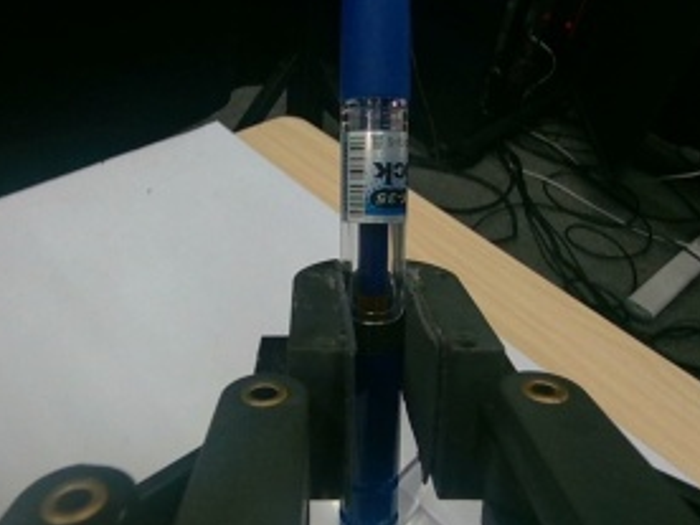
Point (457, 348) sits 8 cm from the camera.
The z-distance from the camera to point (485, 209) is 157 cm.
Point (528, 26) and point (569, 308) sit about 149 cm from each other.
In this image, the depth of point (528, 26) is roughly 167 cm.
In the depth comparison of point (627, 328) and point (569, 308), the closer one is point (569, 308).
